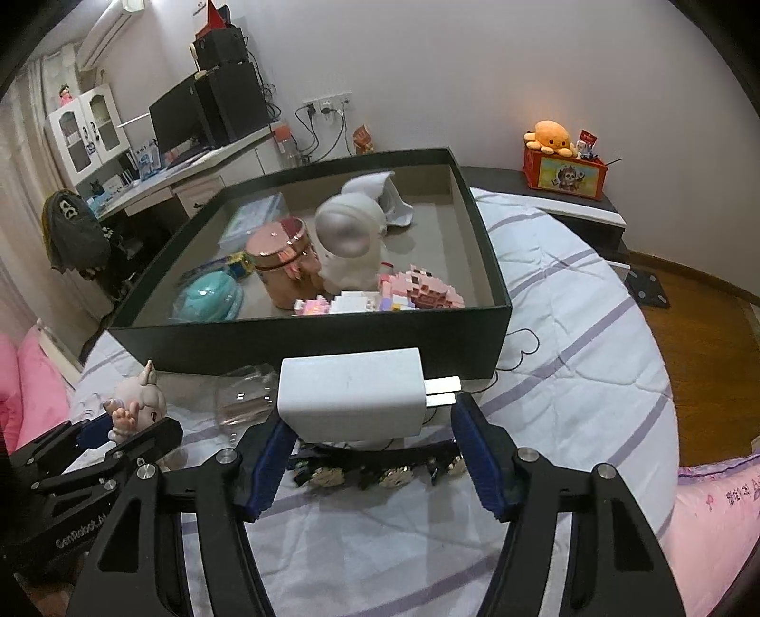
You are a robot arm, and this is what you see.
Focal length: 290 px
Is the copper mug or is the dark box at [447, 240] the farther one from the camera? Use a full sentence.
Given the copper mug and the dark box at [447, 240], the farther one from the lens is the dark box.
